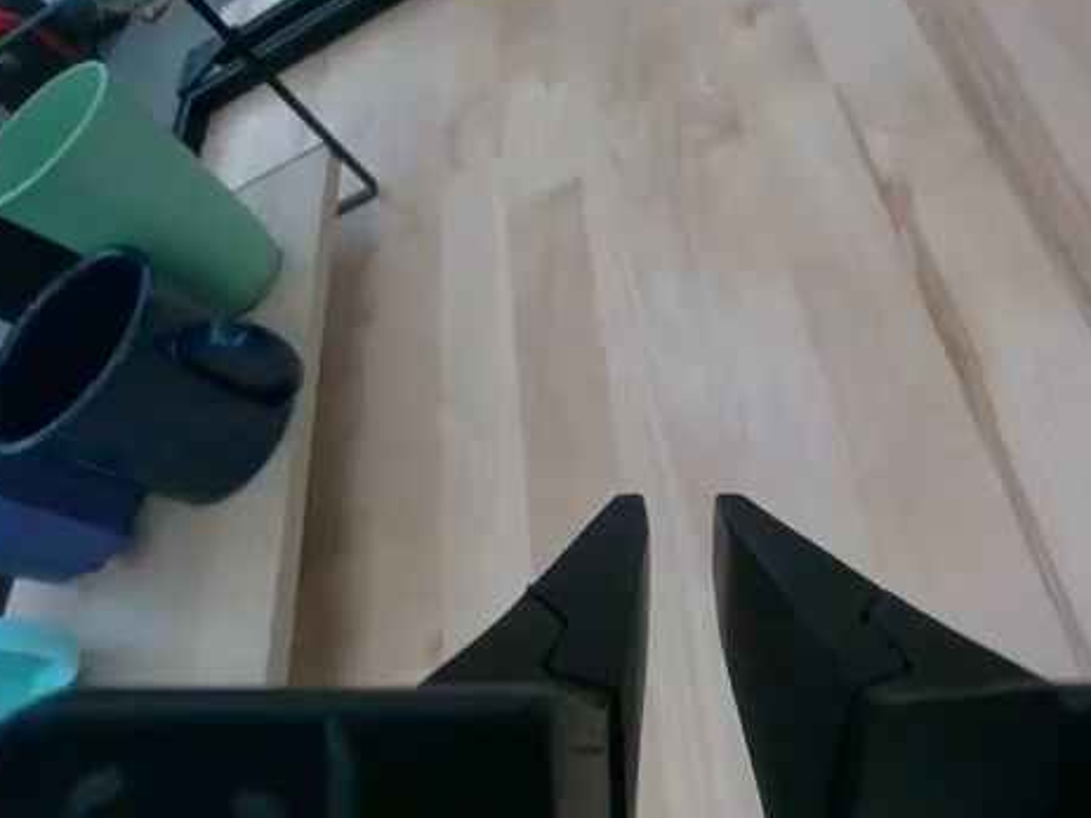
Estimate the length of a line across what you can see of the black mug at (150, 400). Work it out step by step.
Actual span ≈ 12.4 cm
Opposite edges: (18, 323), (260, 465)
Span in pixels = sqrt((260 - 18)^2 + (465 - 323)^2) = 281 px
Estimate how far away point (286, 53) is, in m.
0.648
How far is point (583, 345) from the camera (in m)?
0.373
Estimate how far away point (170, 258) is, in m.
0.380
